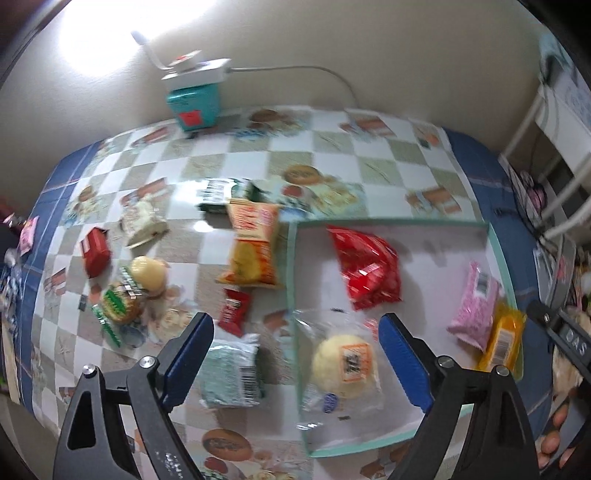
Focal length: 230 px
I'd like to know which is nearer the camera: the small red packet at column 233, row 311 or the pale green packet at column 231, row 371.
pale green packet
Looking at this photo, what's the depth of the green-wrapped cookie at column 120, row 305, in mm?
196
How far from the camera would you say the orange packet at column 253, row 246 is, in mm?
210
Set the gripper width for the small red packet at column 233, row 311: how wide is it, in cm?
2.6
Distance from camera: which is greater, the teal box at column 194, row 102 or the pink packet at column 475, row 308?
teal box
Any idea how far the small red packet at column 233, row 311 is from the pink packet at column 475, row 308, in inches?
10.0
